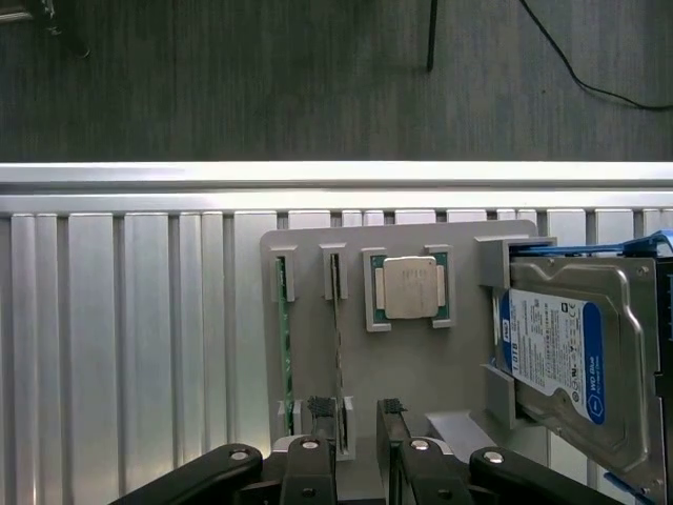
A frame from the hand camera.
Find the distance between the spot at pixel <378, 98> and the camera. Around 116.2cm.
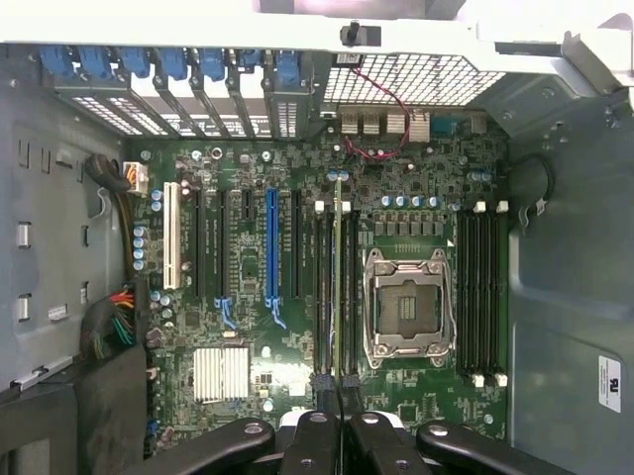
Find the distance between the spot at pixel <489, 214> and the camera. Around 33.8cm.
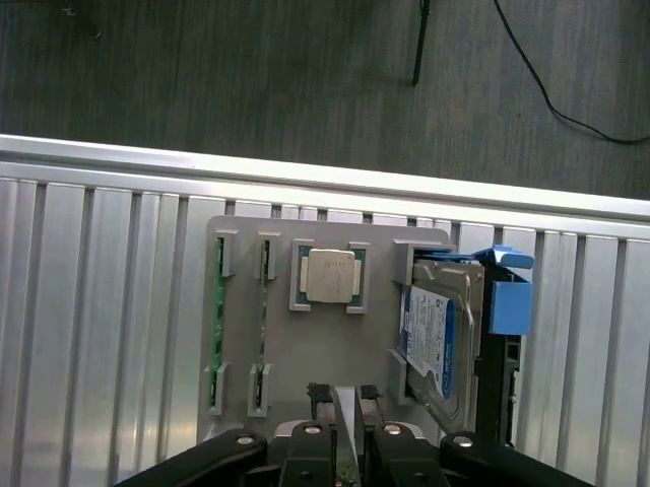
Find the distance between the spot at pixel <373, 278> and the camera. Around 34.6cm.
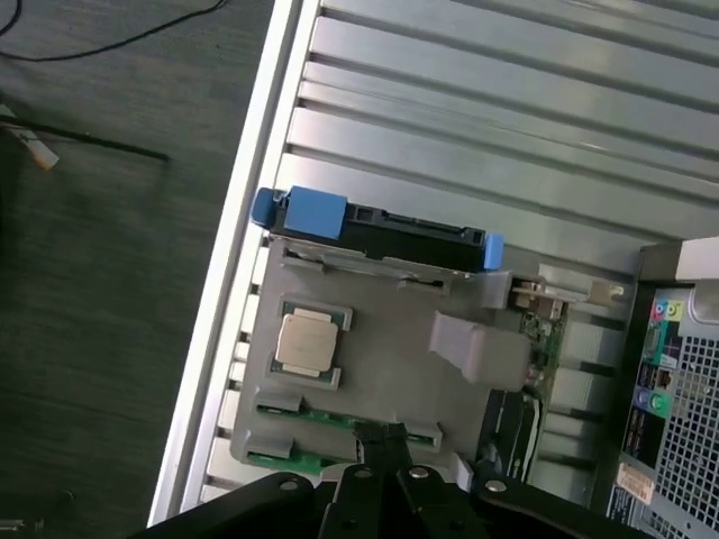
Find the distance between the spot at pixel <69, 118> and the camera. Around 122.3cm.
